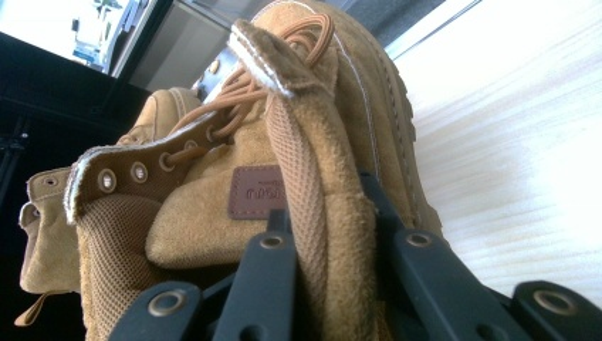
1. Camera-to-pixel x=335, y=304 range?
1) 33 millimeters
2) 66 millimeters
2
2. is pixel x=501, y=87 more distant from the lens than pixel x=163, y=37
1) Yes
2) No
2
3. Estimate the depth separation of pixel x=34, y=108 relative to pixel x=54, y=239.
1) 504 millimeters
2) 286 millimeters
3) 887 millimeters
4) 163 millimeters
3
4. In terms of distance from the camera, does pixel x=124, y=182 exceed pixel x=527, y=210?
1) No
2) Yes
1
5. What's the straight distance from pixel x=124, y=182 over to pixel x=527, y=210?
1) 302 millimeters
2) 519 millimeters
1
